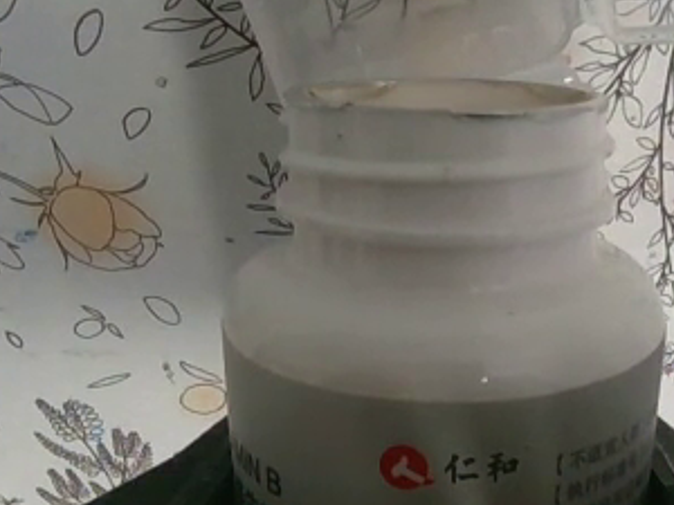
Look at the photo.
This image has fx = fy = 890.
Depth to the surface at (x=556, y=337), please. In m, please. Depth: 0.085 m.
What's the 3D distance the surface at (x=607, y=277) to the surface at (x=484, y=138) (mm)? The distance is about 23 mm.
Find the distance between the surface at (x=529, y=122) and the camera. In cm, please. Maybe 8.3 cm.
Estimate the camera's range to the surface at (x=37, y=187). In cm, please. 14.7 cm, roughly.
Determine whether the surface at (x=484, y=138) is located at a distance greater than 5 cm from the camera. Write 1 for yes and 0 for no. 1
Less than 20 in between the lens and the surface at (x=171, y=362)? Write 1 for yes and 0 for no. 1
